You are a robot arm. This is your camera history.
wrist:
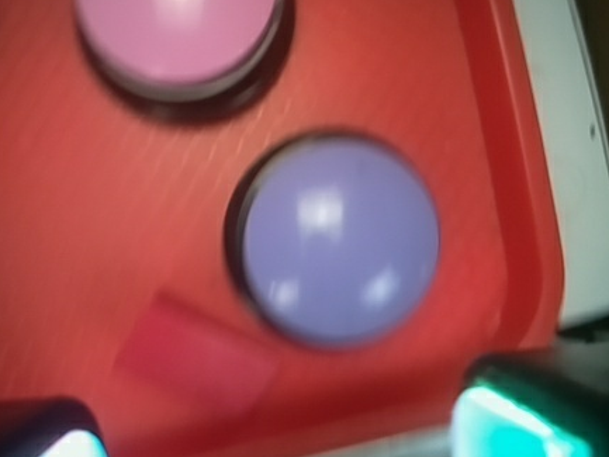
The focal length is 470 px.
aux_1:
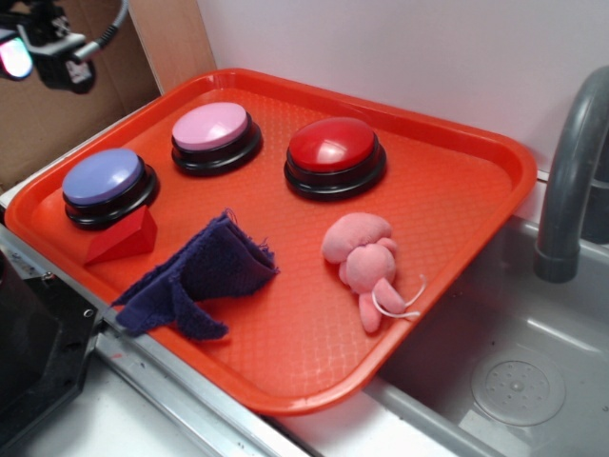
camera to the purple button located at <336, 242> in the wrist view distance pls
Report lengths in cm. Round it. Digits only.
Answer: 16
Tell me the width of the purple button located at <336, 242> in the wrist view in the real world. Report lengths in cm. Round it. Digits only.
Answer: 7
